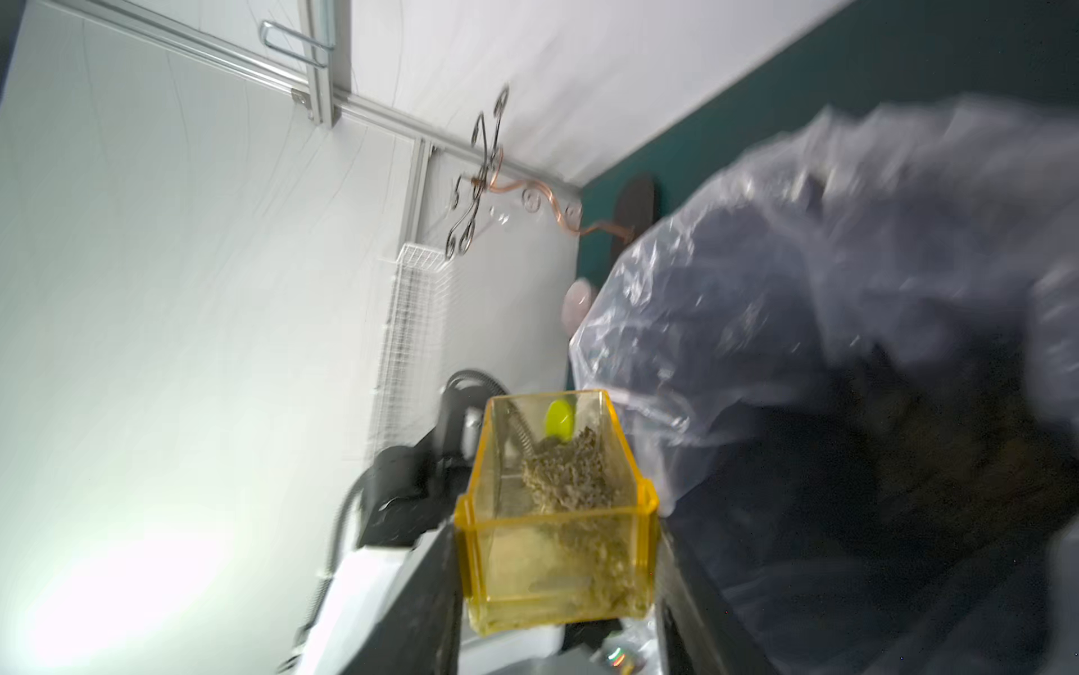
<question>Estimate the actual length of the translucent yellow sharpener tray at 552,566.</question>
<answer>Roughly 6.8 centimetres at its longest.</answer>
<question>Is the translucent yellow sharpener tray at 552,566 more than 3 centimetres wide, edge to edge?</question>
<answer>Yes</answer>
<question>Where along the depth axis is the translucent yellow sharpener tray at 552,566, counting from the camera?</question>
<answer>The camera is 8.7 centimetres from the translucent yellow sharpener tray at 552,566.</answer>
